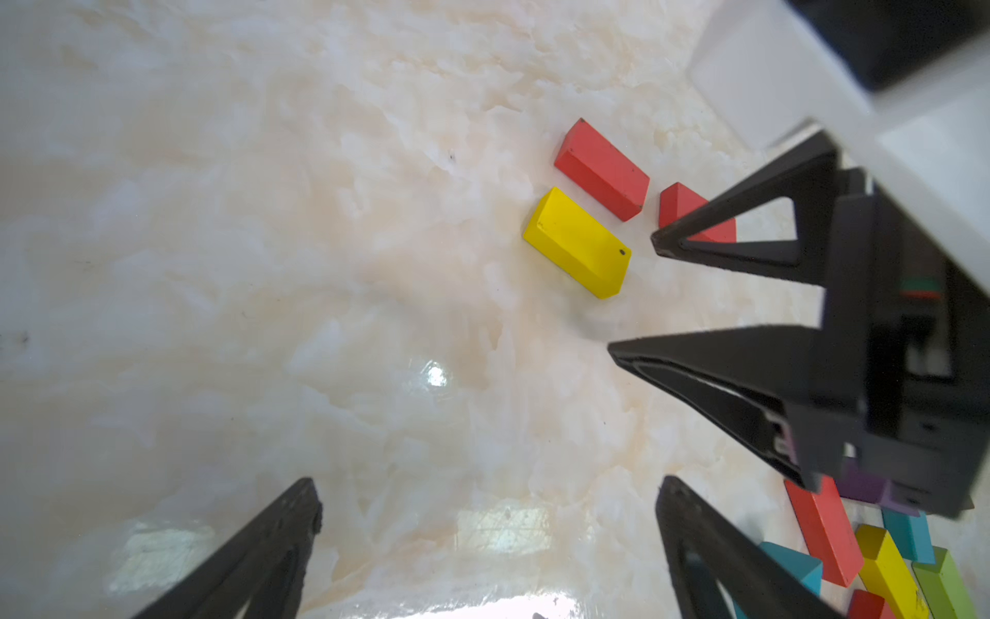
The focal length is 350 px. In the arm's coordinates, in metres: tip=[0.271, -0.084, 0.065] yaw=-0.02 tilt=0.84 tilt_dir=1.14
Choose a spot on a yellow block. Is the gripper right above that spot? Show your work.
Yellow block: at (565, 233)
Going straight down, the gripper lands at: (434, 466)
Error right in the picture ≈ 0.063 m
Error up in the picture ≈ 0.106 m
Picture right, in the arm's axes = (cos(yaw), sin(yaw)) = (cos(-0.02), sin(-0.02)) = (1.000, -0.020)
Picture up, in the arm's axes = (-sin(yaw), cos(yaw)) = (0.020, 1.000)
Move = error right × picture right + error up × picture up = 0.063 × (1.000, -0.020) + 0.106 × (0.020, 1.000) = (0.065, 0.105) m
New position = tip + move = (0.271, -0.084) + (0.065, 0.105) = (0.336, 0.021) m
Distance to move = √(0.065² + 0.105²) = 0.123 m
Lined up (within 0.02 m)? 0.123 ≥ 0.02, so no
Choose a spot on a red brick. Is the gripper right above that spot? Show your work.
Red brick: at (678, 200)
Going straight down, the gripper lands at: (434, 466)
Error right in the picture ≈ 0.157 m
Error up in the picture ≈ 0.147 m
Picture right, in the arm's axes = (cos(yaw), sin(yaw)) = (cos(-0.02), sin(-0.02)) = (1.000, -0.020)
Picture up, in the arm's axes = (-sin(yaw), cos(yaw)) = (0.020, 1.000)
Move = error right × picture right + error up × picture up = 0.157 × (1.000, -0.020) + 0.147 × (0.020, 1.000) = (0.160, 0.144) m
New position = tip + move = (0.271, -0.084) + (0.160, 0.144) = (0.431, 0.060) m
Distance to move = √(0.160² + 0.144²) = 0.215 m
Lined up (within 0.02 m)? 0.215 ≥ 0.02, so no
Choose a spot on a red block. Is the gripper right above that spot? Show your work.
Red block: at (593, 162)
Going straight down, the gripper lands at: (434, 466)
Error right in the picture ≈ 0.086 m
Error up in the picture ≈ 0.155 m
Picture right, in the arm's axes = (cos(yaw), sin(yaw)) = (cos(-0.02), sin(-0.02)) = (1.000, -0.020)
Picture up, in the arm's axes = (-sin(yaw), cos(yaw)) = (0.020, 1.000)
Move = error right × picture right + error up × picture up = 0.086 × (1.000, -0.020) + 0.155 × (0.020, 1.000) = (0.089, 0.153) m
New position = tip + move = (0.271, -0.084) + (0.089, 0.153) = (0.360, 0.069) m
Distance to move = √(0.089² + 0.153²) = 0.177 m
Lined up (within 0.02 m)? 0.177 ≥ 0.02, so no
